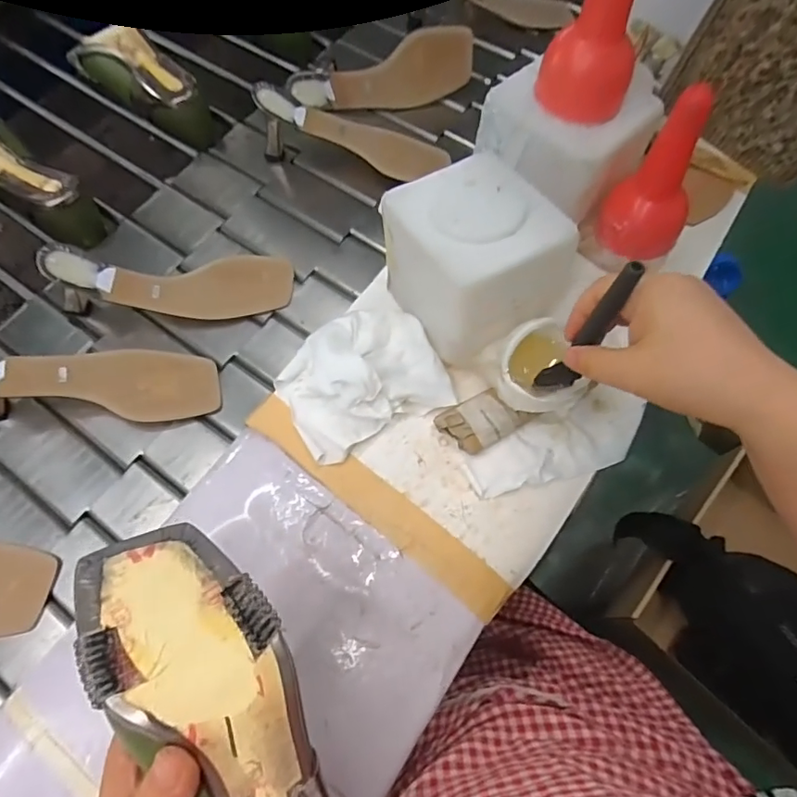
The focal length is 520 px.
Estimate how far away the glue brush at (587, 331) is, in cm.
34.8
